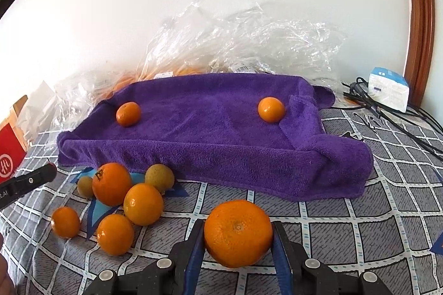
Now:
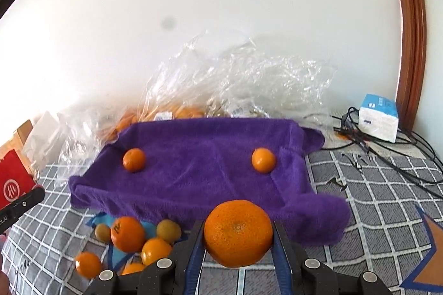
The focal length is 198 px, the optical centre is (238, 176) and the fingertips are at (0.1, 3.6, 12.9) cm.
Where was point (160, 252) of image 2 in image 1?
[146, 198]
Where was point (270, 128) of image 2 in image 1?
[277, 84]
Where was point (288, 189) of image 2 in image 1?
[299, 137]
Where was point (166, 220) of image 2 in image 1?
[158, 165]
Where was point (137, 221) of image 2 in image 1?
[124, 168]
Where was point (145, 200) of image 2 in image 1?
[134, 143]
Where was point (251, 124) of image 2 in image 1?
[257, 80]
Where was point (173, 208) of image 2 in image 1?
[166, 150]
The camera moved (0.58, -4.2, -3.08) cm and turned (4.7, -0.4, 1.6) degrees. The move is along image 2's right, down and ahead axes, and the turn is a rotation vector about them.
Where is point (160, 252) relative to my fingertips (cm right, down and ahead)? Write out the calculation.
In image 1: (146, 198)
Lens distortion: too large to triangulate
Depth by eye ≈ 16.7 cm
Right of the camera ≈ -7.3 cm
Down from the camera ≈ 7.2 cm
Offset = (right, down, depth) - fingertips = (-7.3, 7.2, 16.7) - (0.1, 3.6, 12.9) = (-7.4, 3.6, 3.8) cm
Between the fingers? no
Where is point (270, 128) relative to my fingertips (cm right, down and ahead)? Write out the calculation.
In image 1: (277, 84)
Lens distortion: too large to triangulate
Depth by eye ≈ 32.6 cm
Right of the camera ≈ 5.4 cm
Down from the camera ≈ -8.1 cm
Offset = (right, down, depth) - fingertips = (5.4, -8.1, 32.6) - (0.1, 3.6, 12.9) = (5.3, -11.7, 19.7) cm
Between the fingers? no
